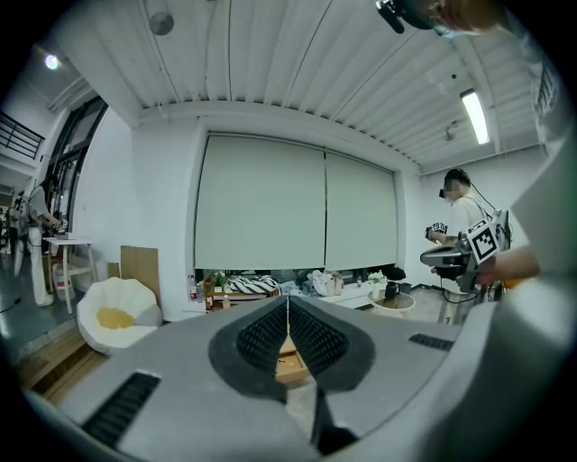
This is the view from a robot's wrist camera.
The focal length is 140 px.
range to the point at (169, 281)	47.5 in
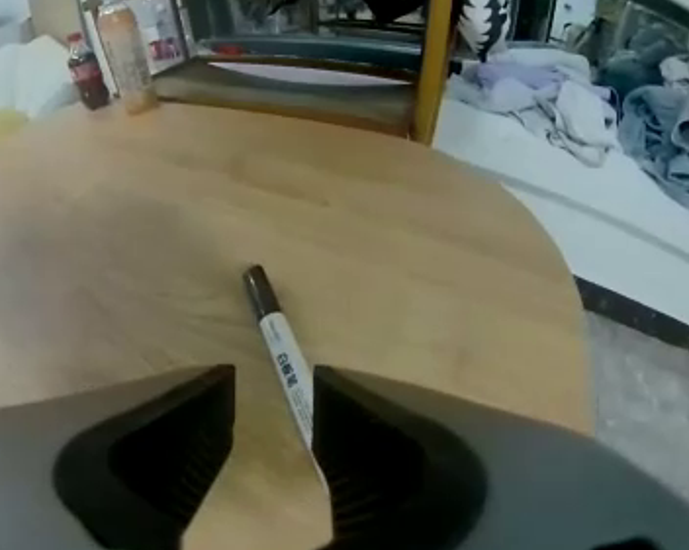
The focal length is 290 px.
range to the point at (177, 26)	22.2 in
